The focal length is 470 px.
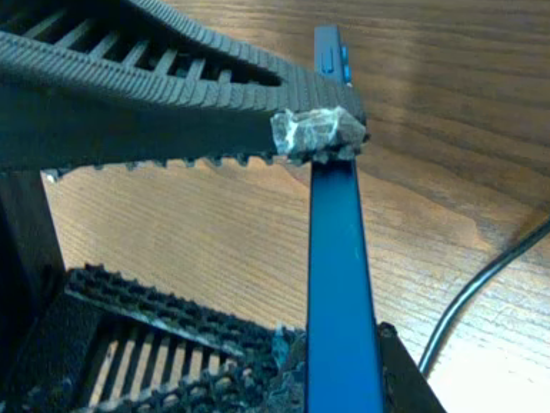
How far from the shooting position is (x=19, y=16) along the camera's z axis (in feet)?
0.282

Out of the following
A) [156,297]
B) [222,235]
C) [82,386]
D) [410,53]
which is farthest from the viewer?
[222,235]

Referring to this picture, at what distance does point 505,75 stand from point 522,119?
0.021m

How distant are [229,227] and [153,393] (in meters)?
0.162

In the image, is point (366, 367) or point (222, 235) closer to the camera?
point (366, 367)

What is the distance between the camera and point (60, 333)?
0.436 ft

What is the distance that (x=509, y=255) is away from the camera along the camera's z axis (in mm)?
173

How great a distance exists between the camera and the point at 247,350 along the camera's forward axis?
0.420ft

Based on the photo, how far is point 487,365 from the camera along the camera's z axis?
0.572 ft

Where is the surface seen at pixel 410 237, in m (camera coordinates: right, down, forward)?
(0.061, 0.014, 0.203)

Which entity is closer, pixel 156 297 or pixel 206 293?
pixel 156 297

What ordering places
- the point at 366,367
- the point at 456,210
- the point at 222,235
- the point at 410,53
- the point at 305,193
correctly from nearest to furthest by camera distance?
the point at 366,367 → the point at 456,210 → the point at 410,53 → the point at 305,193 → the point at 222,235

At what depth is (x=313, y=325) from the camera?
0.075m

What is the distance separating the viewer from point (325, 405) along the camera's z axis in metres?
0.064

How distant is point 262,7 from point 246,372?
23.1cm

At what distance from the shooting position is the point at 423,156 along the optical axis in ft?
0.670

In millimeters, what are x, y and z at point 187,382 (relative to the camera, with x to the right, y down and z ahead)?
(-21, 44, 120)

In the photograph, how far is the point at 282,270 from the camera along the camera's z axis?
0.808 ft

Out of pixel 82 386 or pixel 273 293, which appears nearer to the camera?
pixel 82 386

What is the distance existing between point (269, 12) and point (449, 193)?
162 millimetres

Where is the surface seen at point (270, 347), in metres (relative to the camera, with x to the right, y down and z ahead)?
(-0.001, 0.039, 0.128)
